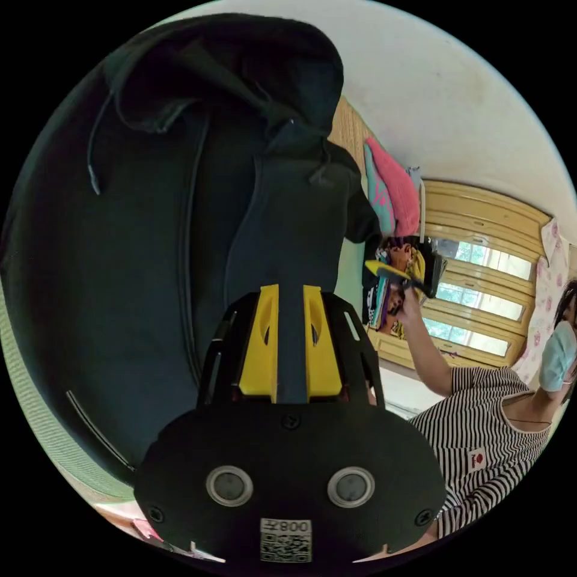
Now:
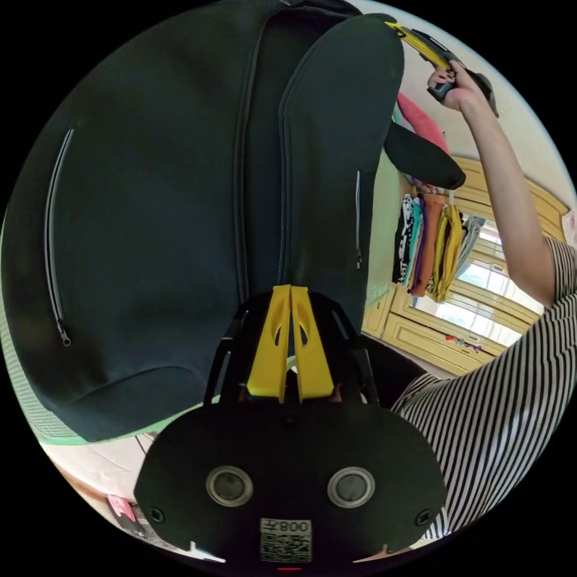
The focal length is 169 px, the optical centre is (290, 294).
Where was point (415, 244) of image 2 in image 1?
[381, 293]
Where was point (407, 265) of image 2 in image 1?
[374, 310]
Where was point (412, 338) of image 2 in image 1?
[394, 351]
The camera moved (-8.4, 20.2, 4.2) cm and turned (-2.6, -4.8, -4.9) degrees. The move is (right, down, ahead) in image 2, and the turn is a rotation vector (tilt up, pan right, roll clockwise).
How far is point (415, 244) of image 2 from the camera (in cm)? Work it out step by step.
In image 1: (381, 293)
Lens distortion: too large to triangulate
Estimated depth ≈ 55.7 cm
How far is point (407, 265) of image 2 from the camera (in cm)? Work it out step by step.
In image 1: (374, 310)
Lens distortion: too large to triangulate
Estimated depth ≈ 60.5 cm
